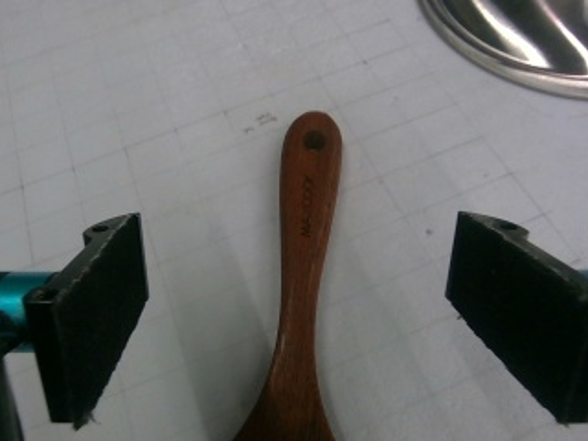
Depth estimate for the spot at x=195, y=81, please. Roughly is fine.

19 centimetres

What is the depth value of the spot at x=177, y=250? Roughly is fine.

15 centimetres

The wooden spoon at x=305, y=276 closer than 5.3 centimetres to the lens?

no

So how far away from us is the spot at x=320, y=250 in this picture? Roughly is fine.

14 centimetres

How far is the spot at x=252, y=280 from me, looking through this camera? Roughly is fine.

15 centimetres

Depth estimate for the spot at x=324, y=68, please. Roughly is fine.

19 centimetres

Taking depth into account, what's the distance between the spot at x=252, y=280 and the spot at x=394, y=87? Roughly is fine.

11 centimetres

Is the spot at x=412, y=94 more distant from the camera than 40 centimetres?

no

